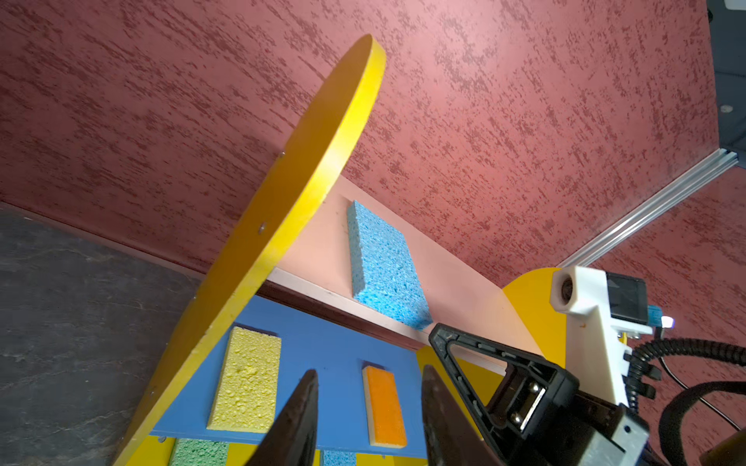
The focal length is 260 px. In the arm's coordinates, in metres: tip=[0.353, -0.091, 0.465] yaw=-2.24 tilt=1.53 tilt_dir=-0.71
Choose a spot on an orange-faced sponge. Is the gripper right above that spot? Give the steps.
Orange-faced sponge: pixel (384, 407)
Where the gripper would land: below the image
Error right in the image ≈ 0.270 m
Error up in the image ≈ 0.201 m
Image right, in the arm's axes = (cos(yaw), sin(yaw)) = (cos(-2.24), sin(-2.24)) = (-0.620, -0.784)
Image up, in the arm's axes = (-sin(yaw), cos(yaw)) = (0.784, -0.620)
Move = error right × image right + error up × image up = 0.270 × (-0.620, -0.784) + 0.201 × (0.784, -0.620) = (-0.010, -0.336) m
Goal = tip + move = (0.353, -0.091) + (-0.010, -0.336) = (0.343, -0.427) m
Length of the move = √((-0.010)² + (-0.336)²) = 0.336 m
Lined up (within 0.02 m)? 0.336 ≥ 0.02, so no
